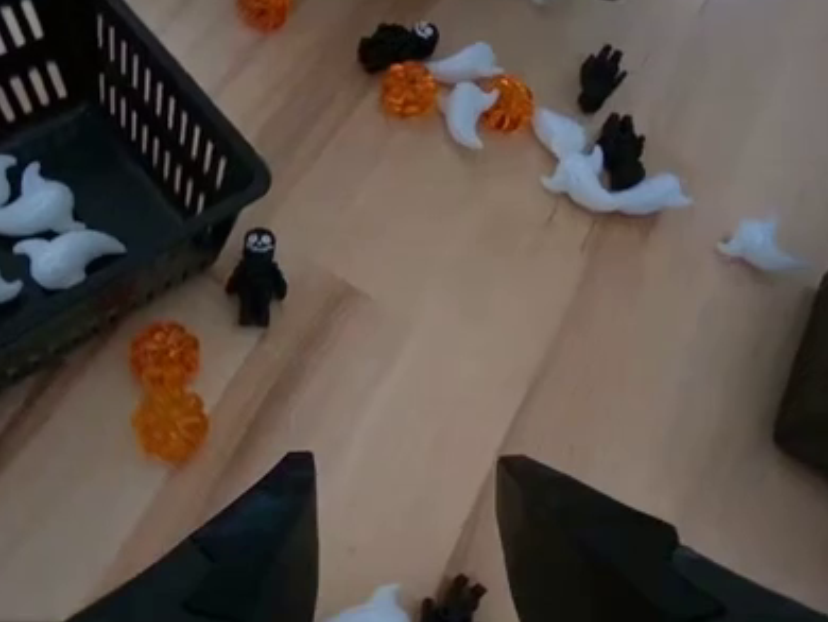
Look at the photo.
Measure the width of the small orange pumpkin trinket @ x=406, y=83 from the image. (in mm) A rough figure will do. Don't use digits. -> Twenty-two millimetres
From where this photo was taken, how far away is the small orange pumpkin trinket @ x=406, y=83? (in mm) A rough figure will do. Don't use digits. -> Two hundred eighty-five millimetres
